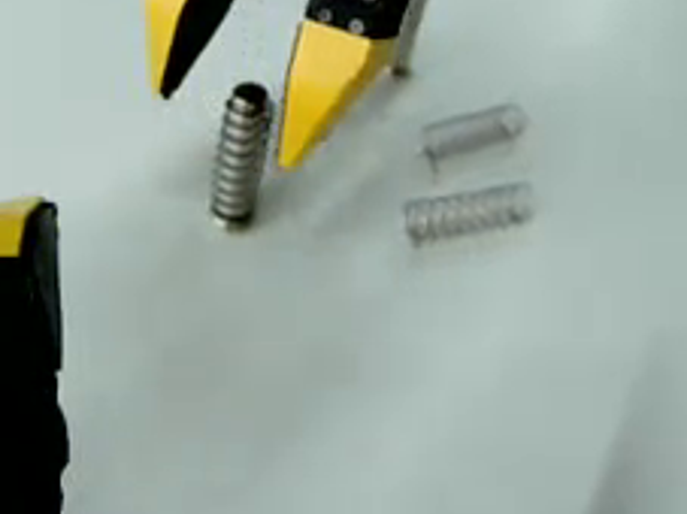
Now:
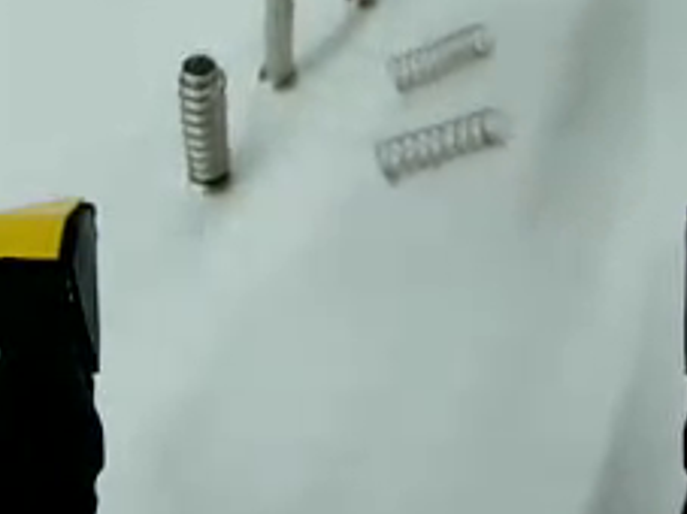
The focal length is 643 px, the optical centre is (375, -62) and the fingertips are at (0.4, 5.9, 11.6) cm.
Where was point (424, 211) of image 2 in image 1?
[448, 275]
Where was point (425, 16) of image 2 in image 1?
[456, 94]
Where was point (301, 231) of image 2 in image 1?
[324, 278]
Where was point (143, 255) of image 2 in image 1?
[157, 279]
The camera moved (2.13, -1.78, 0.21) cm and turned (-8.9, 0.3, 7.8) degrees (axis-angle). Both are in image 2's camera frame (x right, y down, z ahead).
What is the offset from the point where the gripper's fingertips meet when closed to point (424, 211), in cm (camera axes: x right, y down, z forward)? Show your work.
Same point in image 1: (448, 275)
Lens distortion: too large to triangulate
Depth ≈ 22.1 cm
Right of the camera ≈ 1.8 cm
Down from the camera ≈ 10.1 cm
Offset = (right, down, depth) - fingertips = (1.8, 10.1, 22.1) - (0.4, 5.9, 11.6) = (1.4, 4.2, 10.5) cm
Would closing now pinch that exact spot? no
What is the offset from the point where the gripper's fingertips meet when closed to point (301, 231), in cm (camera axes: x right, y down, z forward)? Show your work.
Same point in image 1: (324, 278)
Lens distortion: too large to triangulate
Depth ≈ 20.7 cm
Right of the camera ≈ -2.6 cm
Down from the camera ≈ 10.2 cm
Offset = (right, down, depth) - fingertips = (-2.6, 10.2, 20.7) - (0.4, 5.9, 11.6) = (-3.0, 4.3, 9.1) cm
Would closing now pinch that exact spot? no
